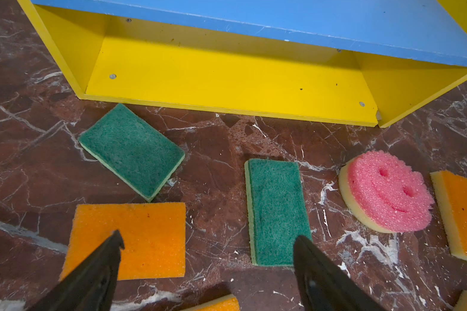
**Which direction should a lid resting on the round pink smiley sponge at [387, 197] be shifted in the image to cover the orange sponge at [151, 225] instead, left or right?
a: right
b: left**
b

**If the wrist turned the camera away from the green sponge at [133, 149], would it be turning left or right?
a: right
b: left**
a

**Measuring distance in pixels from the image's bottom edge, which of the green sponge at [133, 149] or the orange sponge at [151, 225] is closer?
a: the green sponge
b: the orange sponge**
b

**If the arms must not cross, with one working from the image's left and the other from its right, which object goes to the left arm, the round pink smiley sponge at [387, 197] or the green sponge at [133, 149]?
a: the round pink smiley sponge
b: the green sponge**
b

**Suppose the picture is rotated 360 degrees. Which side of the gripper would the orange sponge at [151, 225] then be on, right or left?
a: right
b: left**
b

